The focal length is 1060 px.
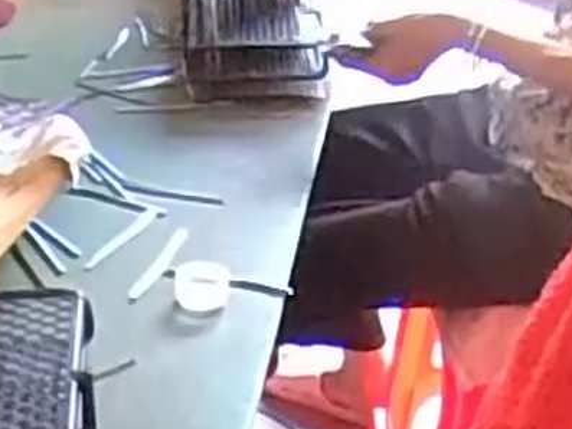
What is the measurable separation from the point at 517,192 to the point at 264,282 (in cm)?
35.8

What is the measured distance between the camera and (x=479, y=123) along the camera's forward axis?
4.027 ft

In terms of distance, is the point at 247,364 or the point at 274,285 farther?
the point at 274,285

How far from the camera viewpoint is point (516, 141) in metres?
1.129

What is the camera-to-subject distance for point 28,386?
25.76 inches

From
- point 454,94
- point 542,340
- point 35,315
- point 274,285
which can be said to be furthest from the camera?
point 454,94

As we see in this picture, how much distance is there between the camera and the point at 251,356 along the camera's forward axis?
77.6 centimetres

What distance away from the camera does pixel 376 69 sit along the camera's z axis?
1.106m

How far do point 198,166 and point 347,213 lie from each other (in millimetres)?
177

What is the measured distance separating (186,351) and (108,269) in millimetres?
123

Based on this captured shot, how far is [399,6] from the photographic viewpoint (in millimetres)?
1325

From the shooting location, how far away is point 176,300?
0.825 meters

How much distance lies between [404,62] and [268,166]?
0.179 m

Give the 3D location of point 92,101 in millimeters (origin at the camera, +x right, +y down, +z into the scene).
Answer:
(-216, -127, 1171)

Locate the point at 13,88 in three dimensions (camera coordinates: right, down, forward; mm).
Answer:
(-331, -153, 1268)

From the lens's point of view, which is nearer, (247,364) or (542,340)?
(542,340)

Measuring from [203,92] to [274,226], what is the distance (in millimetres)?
286

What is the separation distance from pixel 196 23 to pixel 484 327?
0.441 m

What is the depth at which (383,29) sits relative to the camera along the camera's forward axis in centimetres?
108.4

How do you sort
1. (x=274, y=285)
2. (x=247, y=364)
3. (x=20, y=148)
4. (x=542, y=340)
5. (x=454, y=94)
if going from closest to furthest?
1. (x=542, y=340)
2. (x=247, y=364)
3. (x=274, y=285)
4. (x=20, y=148)
5. (x=454, y=94)

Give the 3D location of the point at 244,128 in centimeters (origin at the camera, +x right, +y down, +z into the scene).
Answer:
(-4.6, -9.3, 114.6)

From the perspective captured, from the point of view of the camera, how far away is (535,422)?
1.028 ft

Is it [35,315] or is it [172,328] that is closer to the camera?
[35,315]
